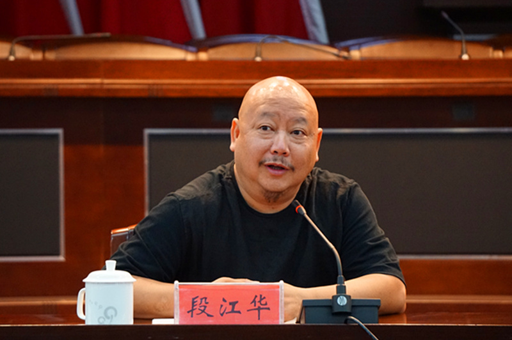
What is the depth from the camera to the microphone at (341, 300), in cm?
498.0
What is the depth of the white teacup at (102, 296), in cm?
490.5
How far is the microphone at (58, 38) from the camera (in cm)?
897.0
